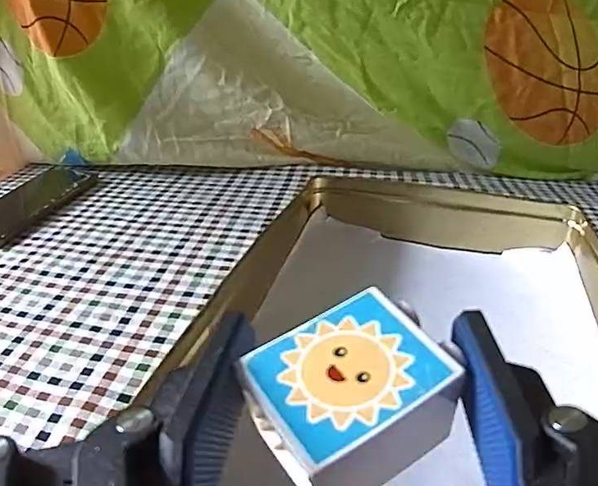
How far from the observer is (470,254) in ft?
1.144

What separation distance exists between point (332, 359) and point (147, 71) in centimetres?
43.8

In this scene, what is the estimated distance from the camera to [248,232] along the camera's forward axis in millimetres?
392

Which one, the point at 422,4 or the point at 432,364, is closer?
the point at 432,364

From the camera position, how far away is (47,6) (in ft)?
1.366

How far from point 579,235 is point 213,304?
23.9cm

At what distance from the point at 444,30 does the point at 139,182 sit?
331mm

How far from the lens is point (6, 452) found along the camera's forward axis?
7.2 centimetres

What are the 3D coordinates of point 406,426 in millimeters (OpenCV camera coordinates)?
(20, 36, 93)

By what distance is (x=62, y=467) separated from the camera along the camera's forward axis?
0.077 metres

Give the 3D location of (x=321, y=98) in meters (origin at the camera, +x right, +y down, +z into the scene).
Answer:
(0.021, -0.142, 0.482)

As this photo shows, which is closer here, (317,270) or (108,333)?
(108,333)

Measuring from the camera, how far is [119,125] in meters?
0.476

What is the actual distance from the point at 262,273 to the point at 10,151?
1.356ft

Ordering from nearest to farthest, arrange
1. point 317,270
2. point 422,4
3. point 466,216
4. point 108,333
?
point 108,333 → point 317,270 → point 466,216 → point 422,4

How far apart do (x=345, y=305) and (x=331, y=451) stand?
35 mm

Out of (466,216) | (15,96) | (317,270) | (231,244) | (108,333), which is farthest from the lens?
(15,96)

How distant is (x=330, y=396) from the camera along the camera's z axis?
0.094 metres

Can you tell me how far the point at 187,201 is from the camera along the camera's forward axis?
1.462 feet

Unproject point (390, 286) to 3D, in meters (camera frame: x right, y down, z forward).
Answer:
(0.057, 0.027, 0.310)

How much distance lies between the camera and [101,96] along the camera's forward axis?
463 millimetres

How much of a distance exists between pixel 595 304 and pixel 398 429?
8.53 inches
